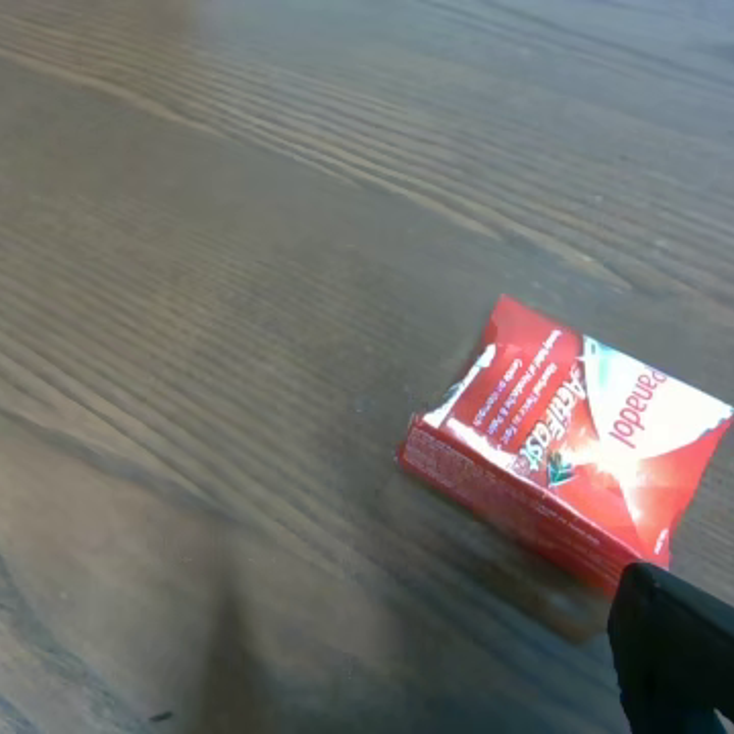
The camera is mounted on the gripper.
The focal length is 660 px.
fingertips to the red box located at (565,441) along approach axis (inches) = 4.0
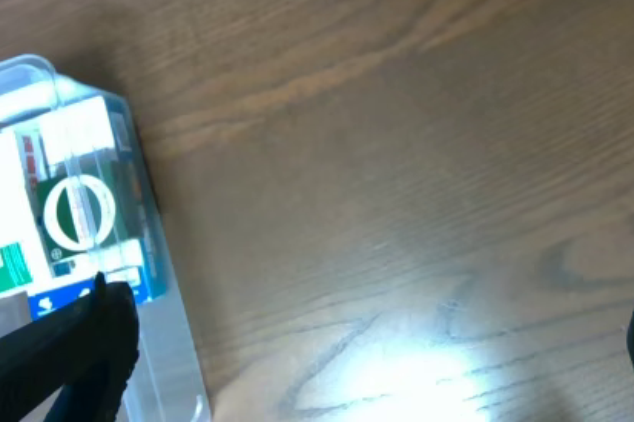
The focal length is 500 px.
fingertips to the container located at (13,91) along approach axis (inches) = 11.1
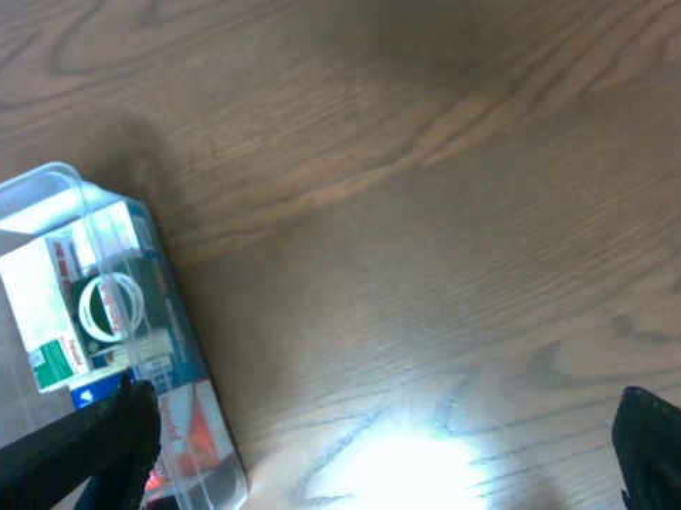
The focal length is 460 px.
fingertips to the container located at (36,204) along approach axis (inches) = 11.0
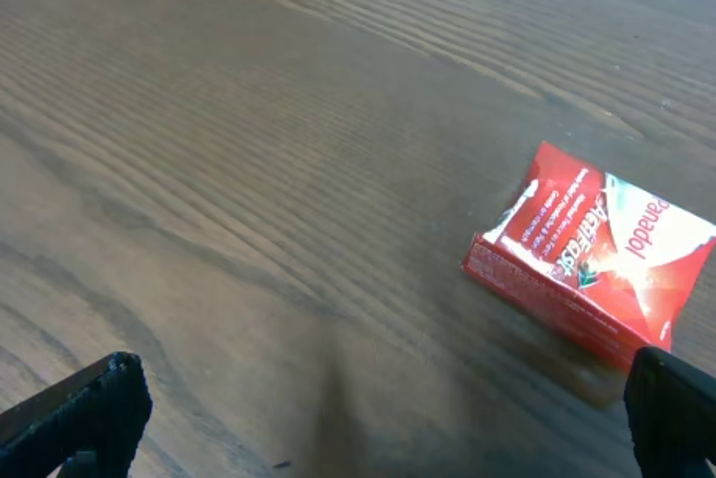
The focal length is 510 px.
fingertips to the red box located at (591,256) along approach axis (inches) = 3.9
